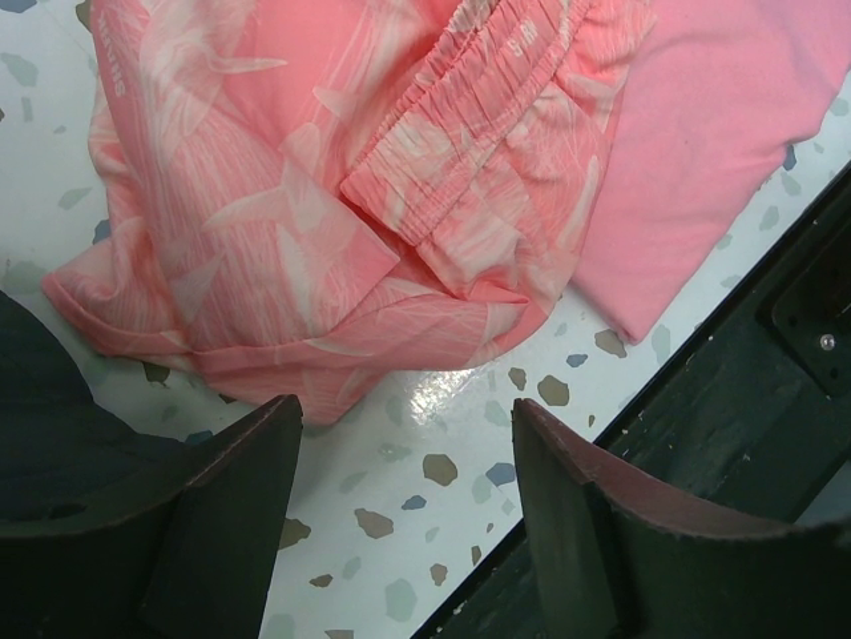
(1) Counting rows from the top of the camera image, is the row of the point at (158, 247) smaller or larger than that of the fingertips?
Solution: Smaller.
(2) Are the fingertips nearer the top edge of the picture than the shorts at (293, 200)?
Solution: No.
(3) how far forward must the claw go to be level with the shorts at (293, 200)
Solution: 6.9 cm.
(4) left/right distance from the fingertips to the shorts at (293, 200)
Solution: Left 4.0 cm.
